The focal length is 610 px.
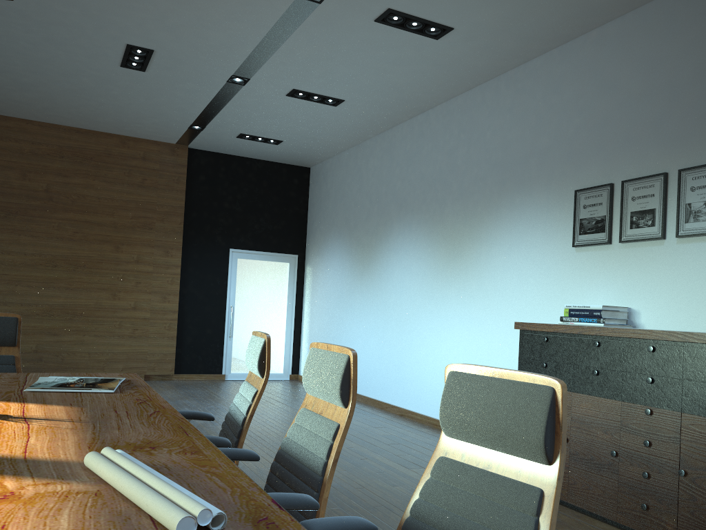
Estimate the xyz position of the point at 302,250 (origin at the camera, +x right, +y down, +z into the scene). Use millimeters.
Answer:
(-882, -749, 10632)

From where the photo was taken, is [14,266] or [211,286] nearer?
[14,266]

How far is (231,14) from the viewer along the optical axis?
17.1 ft

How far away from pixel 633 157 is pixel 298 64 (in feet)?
11.0

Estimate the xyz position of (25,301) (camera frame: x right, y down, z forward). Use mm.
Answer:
(-4636, 123, 8656)

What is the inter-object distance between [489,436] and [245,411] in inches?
60.3

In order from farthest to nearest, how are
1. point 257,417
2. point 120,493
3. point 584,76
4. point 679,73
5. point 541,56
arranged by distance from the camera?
point 257,417, point 541,56, point 584,76, point 679,73, point 120,493

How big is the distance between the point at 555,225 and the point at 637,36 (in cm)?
159

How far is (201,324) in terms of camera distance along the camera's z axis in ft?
32.3

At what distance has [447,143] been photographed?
697cm

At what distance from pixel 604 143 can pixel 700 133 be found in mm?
831

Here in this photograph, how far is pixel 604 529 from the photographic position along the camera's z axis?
3.73 m

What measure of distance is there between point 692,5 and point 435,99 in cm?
303

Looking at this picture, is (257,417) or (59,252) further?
(59,252)

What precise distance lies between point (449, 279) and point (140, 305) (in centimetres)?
504

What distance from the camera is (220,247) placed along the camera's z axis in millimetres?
10000

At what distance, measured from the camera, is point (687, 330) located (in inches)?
166

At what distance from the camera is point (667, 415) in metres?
3.51

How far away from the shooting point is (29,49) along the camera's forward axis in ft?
20.3

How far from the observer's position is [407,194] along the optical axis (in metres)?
7.68

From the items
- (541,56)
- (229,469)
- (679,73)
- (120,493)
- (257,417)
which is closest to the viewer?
(120,493)

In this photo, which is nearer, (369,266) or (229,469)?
(229,469)

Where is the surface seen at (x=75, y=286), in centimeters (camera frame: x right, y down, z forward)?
(-406, -11, 894)
